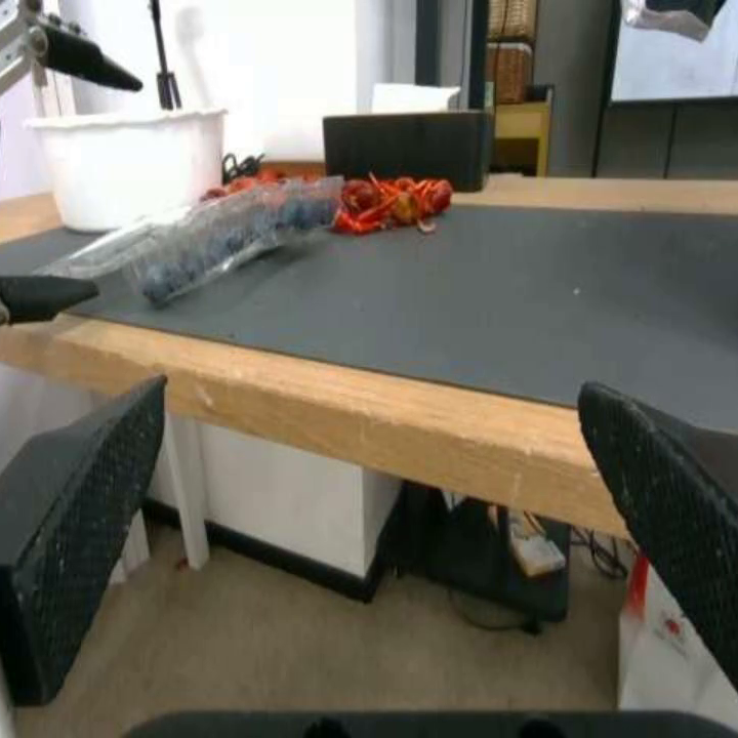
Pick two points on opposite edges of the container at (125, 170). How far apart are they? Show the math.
Actual size: about 18.3 cm
Opposite edges: (52, 176), (220, 164)
Size in the image = sqrt((220 - 52)^2 + (176 - 164)^2) = 168 px
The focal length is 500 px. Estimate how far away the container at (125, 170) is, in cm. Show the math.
Distance from the camera = focal length * actual size / size in the image = 500 * 18.3 / 168 = 54.5 cm
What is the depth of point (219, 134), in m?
0.594
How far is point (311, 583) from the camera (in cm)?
124.3
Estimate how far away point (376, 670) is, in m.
1.045
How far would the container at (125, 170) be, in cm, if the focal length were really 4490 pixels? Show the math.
Distance from the camera = focal length * actual size / size in the image = 4490 * 18.3 / 168 = 489.1 cm
